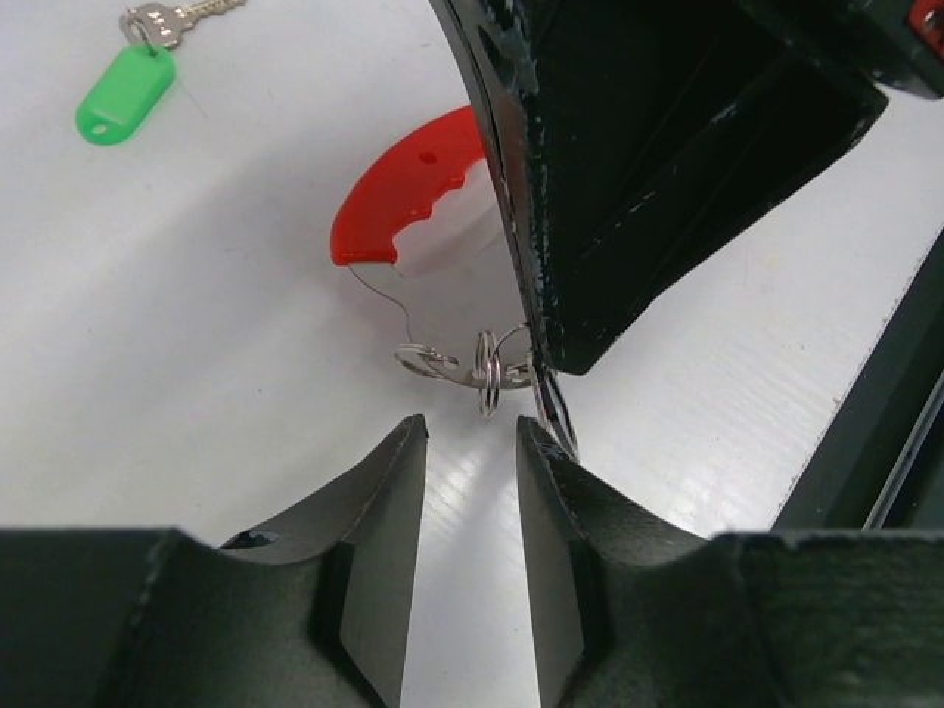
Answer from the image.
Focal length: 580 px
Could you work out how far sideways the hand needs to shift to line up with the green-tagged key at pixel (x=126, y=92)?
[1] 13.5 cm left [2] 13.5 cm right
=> [1] 13.5 cm left
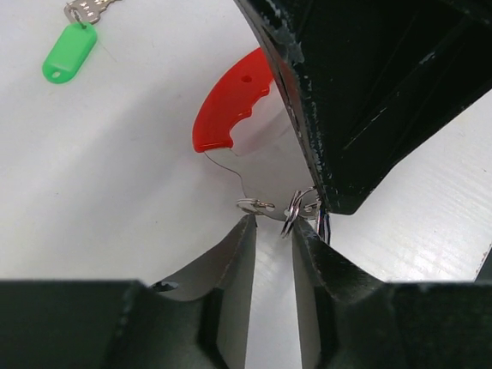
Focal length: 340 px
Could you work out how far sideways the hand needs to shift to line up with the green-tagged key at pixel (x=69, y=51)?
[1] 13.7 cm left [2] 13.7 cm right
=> [1] 13.7 cm left
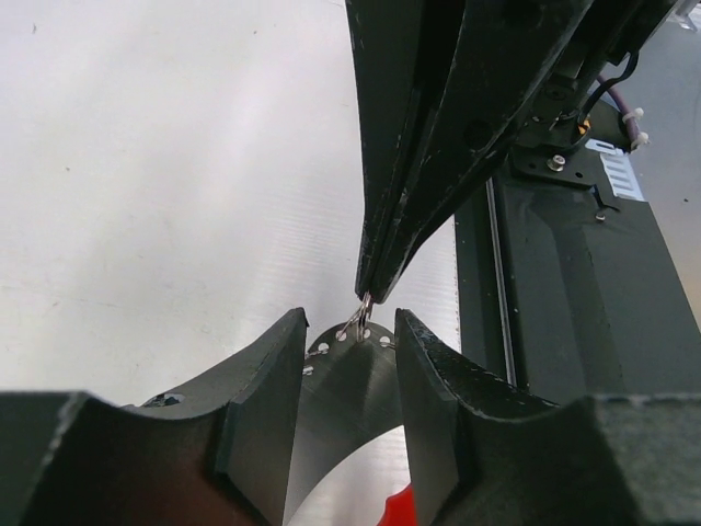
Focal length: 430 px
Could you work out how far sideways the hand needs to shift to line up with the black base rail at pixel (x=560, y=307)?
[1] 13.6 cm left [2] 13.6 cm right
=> [2] 13.6 cm right
